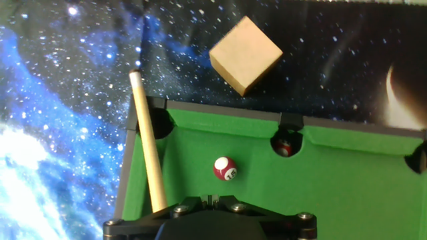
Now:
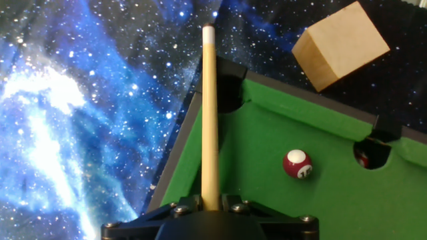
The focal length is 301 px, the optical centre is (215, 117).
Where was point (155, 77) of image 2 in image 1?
[100, 117]
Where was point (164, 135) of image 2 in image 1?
[120, 166]
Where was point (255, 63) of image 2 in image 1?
[183, 84]
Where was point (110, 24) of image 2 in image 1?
[50, 80]
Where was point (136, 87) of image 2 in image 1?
[86, 130]
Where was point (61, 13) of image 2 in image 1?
[5, 81]
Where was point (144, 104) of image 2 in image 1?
[96, 143]
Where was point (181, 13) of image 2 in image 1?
[109, 55]
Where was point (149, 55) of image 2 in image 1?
[90, 99]
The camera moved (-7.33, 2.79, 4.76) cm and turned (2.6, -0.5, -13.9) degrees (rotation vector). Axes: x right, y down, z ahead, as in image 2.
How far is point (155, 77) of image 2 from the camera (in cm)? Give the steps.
In image 1: (100, 117)
Lens distortion: small
With the camera's turn undone = (100, 117) rotated by (-2.6, 0.5, 13.9) degrees = (105, 103)
Disparity in x = 105 − 155 = -50 px
Pixels from centre = 105 − 215 = -110 px
Depth = (focal length × move right − pixels from centre × move ahead) / disparity = (301 × (-7.33) − (-110) × 4.76) / (-50) = (-2206.33 − (-523.6)) / (-50) = -1682.73 / (-50) = 33.7 cm
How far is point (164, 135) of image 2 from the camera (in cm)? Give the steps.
In image 1: (120, 166)
Lens distortion: small
With the camera's turn undone = (120, 166) rotated by (-2.6, 0.5, 13.9) degrees = (112, 156)
Disparity in x = 112 − 164 = -52 px
Pixels from centre = 112 − 215 = -103 px
Depth = (focal length × move right − pixels from centre × move ahead) / disparity = (301 × (-7.33) − (-103) × 4.76) / (-52) = (-2206.33 − (-490.28)) / (-52) = -1716.05 / (-52) = 33.0 cm
